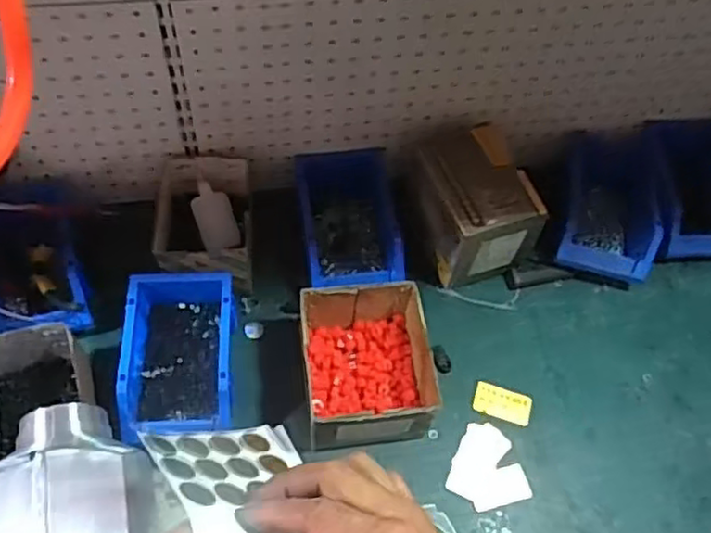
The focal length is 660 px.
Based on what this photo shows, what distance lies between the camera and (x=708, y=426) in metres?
0.785

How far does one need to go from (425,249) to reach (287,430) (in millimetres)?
290

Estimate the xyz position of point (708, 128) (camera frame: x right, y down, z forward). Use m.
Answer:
(0.472, -0.185, 0.908)

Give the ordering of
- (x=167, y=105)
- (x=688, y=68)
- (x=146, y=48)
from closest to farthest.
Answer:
(x=146, y=48) → (x=167, y=105) → (x=688, y=68)

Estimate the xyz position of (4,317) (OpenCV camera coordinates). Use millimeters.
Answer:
(-397, 58, 739)

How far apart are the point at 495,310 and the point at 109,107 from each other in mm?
517

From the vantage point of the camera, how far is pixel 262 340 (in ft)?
2.621

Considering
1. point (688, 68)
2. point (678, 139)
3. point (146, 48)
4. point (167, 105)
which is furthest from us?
point (678, 139)

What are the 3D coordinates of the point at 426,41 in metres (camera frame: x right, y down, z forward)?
(0.077, -0.246, 0.732)

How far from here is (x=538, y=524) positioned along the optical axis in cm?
71.9

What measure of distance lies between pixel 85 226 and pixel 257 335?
0.265 m

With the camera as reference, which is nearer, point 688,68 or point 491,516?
point 491,516

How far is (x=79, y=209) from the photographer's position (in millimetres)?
830

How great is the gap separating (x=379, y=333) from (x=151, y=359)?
266 millimetres

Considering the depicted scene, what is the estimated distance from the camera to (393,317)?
79.5cm

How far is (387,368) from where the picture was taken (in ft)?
2.512

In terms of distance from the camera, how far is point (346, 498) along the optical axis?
362 mm

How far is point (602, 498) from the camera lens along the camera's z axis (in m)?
0.737

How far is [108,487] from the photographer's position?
1.660 feet

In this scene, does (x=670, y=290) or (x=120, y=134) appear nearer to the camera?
(x=120, y=134)

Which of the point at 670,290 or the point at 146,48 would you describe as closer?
the point at 146,48

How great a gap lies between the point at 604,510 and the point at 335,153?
0.519 m

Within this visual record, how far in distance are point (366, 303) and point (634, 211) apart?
0.389 metres
